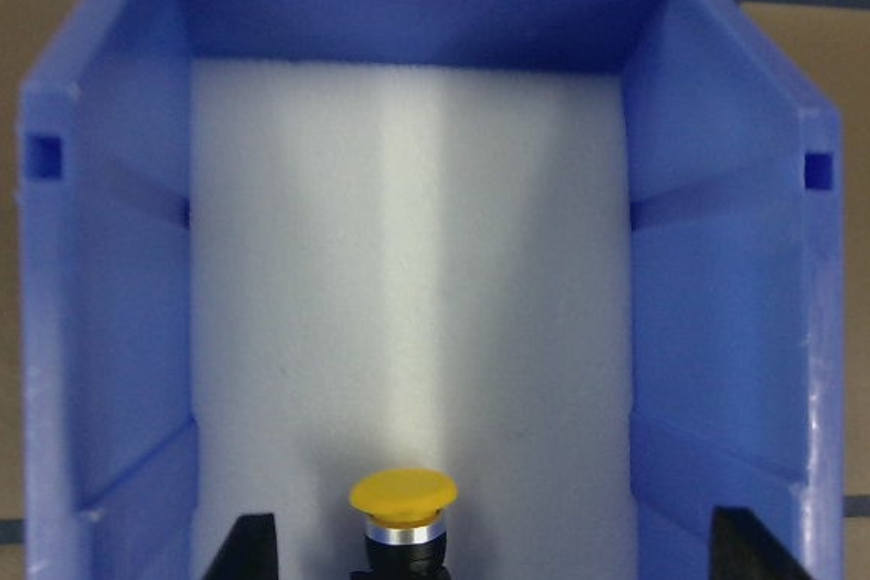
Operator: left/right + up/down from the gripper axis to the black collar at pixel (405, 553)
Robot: 24 millimeters to the left, then 49 millimeters down.
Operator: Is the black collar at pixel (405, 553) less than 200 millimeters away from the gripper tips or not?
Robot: Yes.
